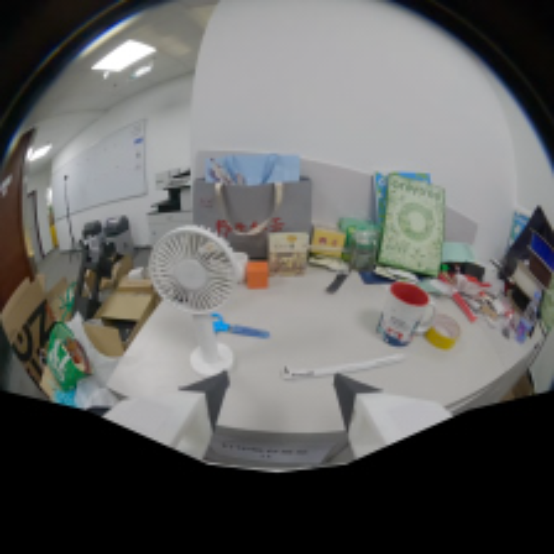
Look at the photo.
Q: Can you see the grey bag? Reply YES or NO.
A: YES
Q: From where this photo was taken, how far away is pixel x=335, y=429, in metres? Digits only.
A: 0.221
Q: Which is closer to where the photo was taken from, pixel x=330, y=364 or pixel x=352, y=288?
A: pixel x=330, y=364
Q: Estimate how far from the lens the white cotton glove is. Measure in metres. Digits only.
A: White cotton glove not found
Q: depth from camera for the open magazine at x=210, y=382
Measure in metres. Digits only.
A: No open magazine in view
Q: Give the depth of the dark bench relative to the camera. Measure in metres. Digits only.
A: Dark bench not found
